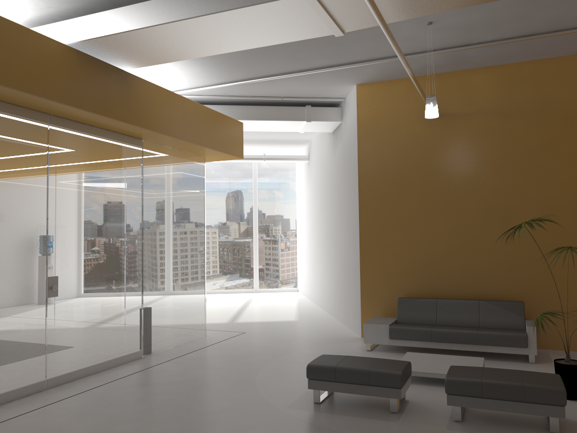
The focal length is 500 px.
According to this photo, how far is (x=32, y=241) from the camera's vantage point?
229 inches

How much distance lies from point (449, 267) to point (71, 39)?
6.41 metres

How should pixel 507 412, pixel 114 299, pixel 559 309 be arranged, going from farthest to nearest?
pixel 559 309, pixel 114 299, pixel 507 412

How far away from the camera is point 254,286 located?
1660 centimetres

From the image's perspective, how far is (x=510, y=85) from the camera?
7978 millimetres

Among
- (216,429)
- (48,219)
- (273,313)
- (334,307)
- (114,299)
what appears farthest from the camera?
(273,313)

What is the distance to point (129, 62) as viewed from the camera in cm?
646

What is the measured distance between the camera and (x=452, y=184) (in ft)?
27.2

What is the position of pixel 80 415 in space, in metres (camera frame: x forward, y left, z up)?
(5.00, 2.08, -1.99)

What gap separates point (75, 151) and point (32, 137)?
0.64 metres

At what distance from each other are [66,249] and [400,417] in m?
4.38

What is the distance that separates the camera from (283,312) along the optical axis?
1194 centimetres

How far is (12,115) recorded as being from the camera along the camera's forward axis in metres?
5.61

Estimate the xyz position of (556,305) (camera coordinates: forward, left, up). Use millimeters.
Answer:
(7605, -4078, -1351)

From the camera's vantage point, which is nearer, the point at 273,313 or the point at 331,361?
the point at 331,361

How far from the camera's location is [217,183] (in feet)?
54.6

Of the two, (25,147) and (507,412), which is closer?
(507,412)

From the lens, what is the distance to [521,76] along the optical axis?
7.93m

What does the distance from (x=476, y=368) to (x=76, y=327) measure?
15.7 ft

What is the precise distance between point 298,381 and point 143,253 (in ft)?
10.2

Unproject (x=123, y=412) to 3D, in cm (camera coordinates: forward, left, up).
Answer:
(505, 167, -198)

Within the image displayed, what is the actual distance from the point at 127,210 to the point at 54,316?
187cm

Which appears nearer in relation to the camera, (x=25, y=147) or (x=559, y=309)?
(x=25, y=147)
